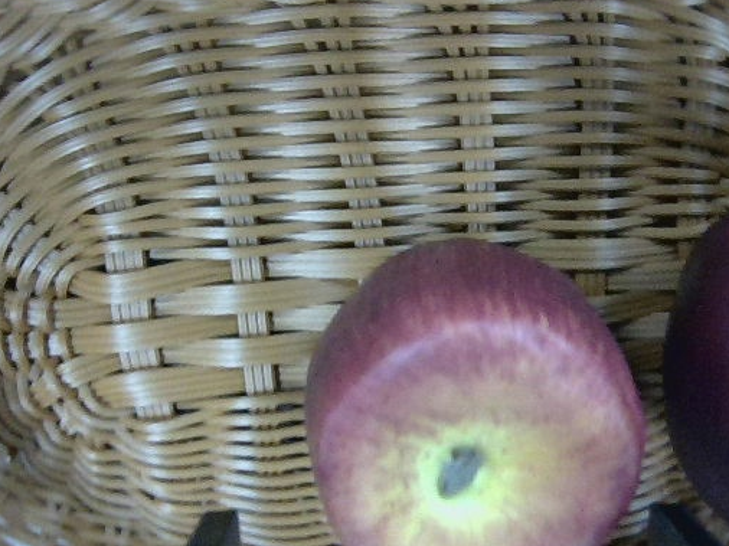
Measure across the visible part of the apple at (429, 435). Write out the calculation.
Real size ≈ 6.8 cm
Edge pixels: (314, 474), (628, 370)
Size in the image = √((628 - 314)² + (474 - 370)²) = 331 px
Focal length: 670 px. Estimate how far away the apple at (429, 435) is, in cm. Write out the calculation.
Depth = focal length × real size / size in the image = 670 × 6.8 / 331 = 13.8 cm
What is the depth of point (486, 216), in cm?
18.5
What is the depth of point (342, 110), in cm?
17.6
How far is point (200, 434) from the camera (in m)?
0.202
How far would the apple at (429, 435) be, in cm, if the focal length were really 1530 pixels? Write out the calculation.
Depth = focal length × real size / size in the image = 1530 × 6.8 / 331 = 31.4 cm
